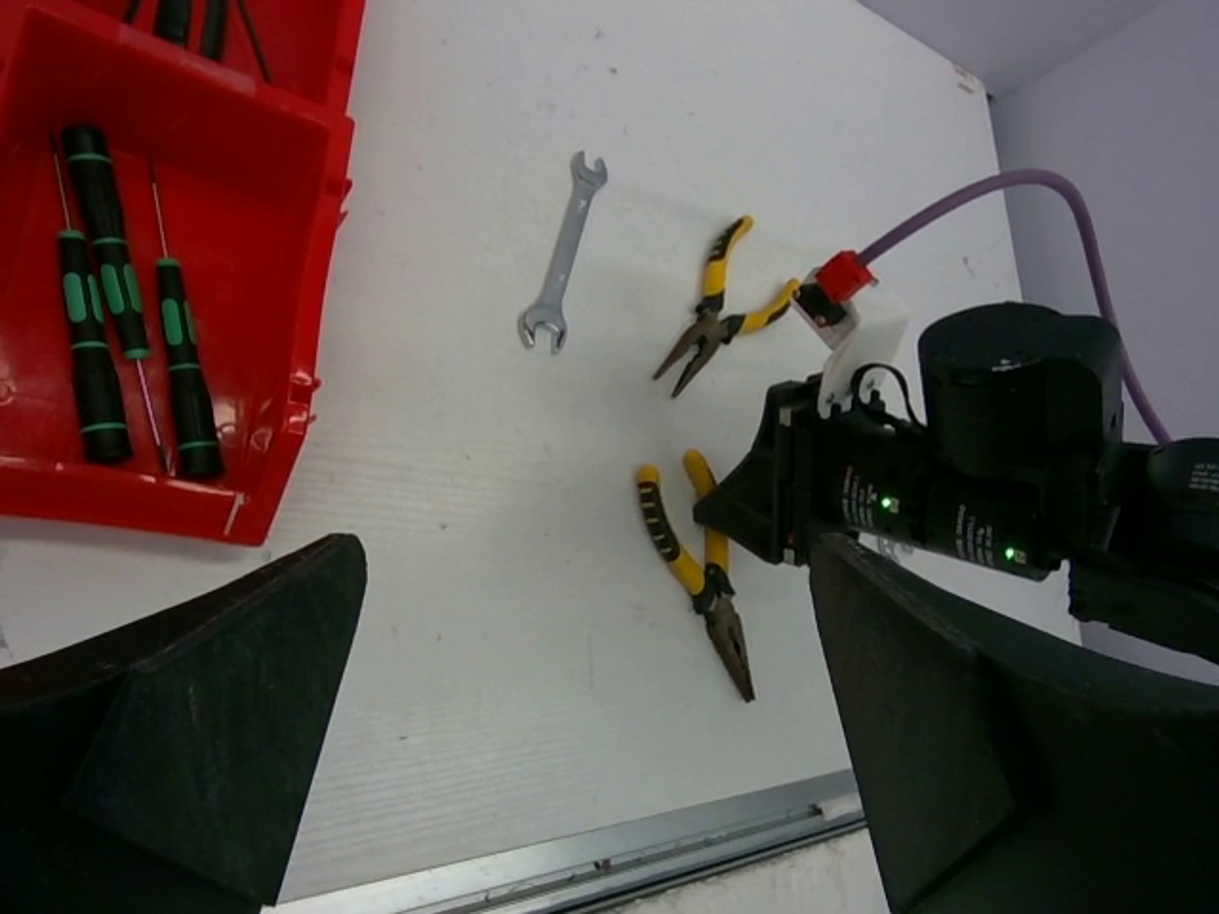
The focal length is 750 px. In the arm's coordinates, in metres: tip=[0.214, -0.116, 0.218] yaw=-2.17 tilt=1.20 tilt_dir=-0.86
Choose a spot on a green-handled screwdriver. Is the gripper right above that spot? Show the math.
Green-handled screwdriver: pixel (200, 461)
Spot straight below the gripper: (326, 603)
Offset right in the image ≈ -0.059 m
Offset up in the image ≈ 0.056 m
Image right, in the arm's axes = (cos(yaw), sin(yaw)) = (cos(-2.17), sin(-2.17)) = (-0.564, -0.826)
Image up, in the arm's axes = (-sin(yaw), cos(yaw)) = (0.826, -0.564)
Move = offset right · image right + offset up · image up = -0.059 · (-0.564, -0.826) + 0.056 · (0.826, -0.564) = (0.080, 0.017) m
New position = tip + move = (0.214, -0.116) + (0.080, 0.017) = (0.294, -0.099) m
Distance to move = √(0.080² + 0.017²) = 0.082 m
Lined up (within 0.02 m)? 0.082 ≥ 0.02, so no
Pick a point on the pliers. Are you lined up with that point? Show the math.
Pliers: pixel (709, 585)
Spot straight below the gripper: (326, 603)
Offset right in the image ≈ 0.224 m
Offset up in the image ≈ 0.015 m
Image right, in the arm's axes = (cos(yaw), sin(yaw)) = (cos(-2.17), sin(-2.17)) = (-0.564, -0.826)
Image up, in the arm's axes = (-sin(yaw), cos(yaw)) = (0.826, -0.564)
Move = offset right · image right + offset up · image up = 0.224 · (-0.564, -0.826) + 0.015 · (0.826, -0.564) = (-0.114, -0.193) m
New position = tip + move = (0.214, -0.116) + (-0.114, -0.193) = (0.100, -0.309) m
Distance to move = √((-0.114)² + (-0.193)²) = 0.224 m
Lined up (within 0.02 m)? 0.224 ≥ 0.02, so no
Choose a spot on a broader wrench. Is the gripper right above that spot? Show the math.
Broader wrench: pixel (543, 313)
Spot straight below the gripper: (326, 603)
Offset right in the image ≈ 0.109 m
Offset up in the image ≈ 0.172 m
Image right, in the arm's axes = (cos(yaw), sin(yaw)) = (cos(-2.17), sin(-2.17)) = (-0.564, -0.826)
Image up, in the arm's axes = (-sin(yaw), cos(yaw)) = (0.826, -0.564)
Move = offset right · image right + offset up · image up = 0.109 · (-0.564, -0.826) + 0.172 · (0.826, -0.564) = (0.081, -0.187) m
New position = tip + move = (0.214, -0.116) + (0.081, -0.187) = (0.295, -0.303) m
Distance to move = √(0.081² + (-0.187)²) = 0.204 m
Lined up (within 0.02 m)? 0.204 ≥ 0.02, so no
